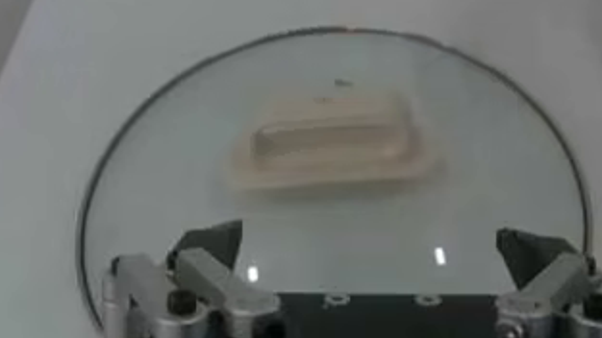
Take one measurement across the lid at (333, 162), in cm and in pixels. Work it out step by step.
Actual size ≈ 27.9 cm
Endpoints: (101, 167), (570, 158)
Size in the image = √((570 − 101)² + (167 − 158)²) = 469 px
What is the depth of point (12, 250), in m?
0.345
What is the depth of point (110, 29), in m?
0.476
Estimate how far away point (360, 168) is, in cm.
33.3
